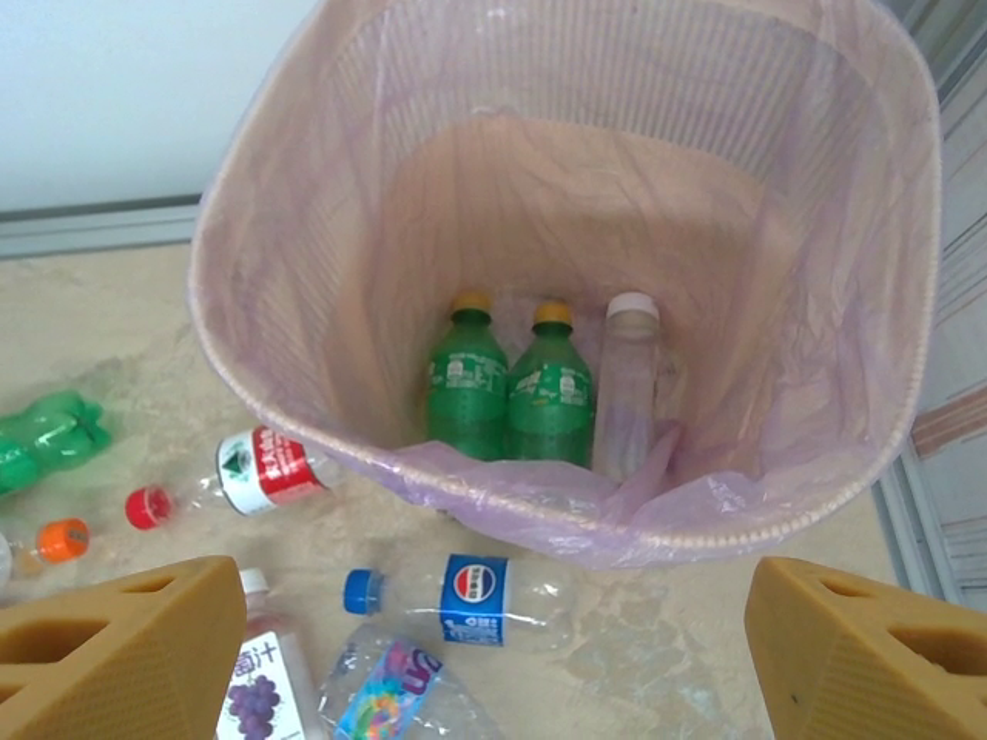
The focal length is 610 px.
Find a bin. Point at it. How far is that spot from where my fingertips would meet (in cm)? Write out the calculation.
Where the fingertips would meet: at (494, 585), depth ≈ 9.4 cm
Bin: at (279, 201), depth ≈ 25.1 cm
Forward = object depth − fingertip depth = 25.1 − 9.4 = 15.7 cm
Right of the fingertips ≈ -8.8 cm
Down from the fingertips ≈ -10.2 cm
Straight-line distance = √(forward² + right² + down²) = √(15.7² + (-8.8)² + (-10.2)²) = 20.7 cm
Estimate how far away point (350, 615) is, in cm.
44.7
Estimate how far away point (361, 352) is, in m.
0.349
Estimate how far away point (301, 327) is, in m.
0.275
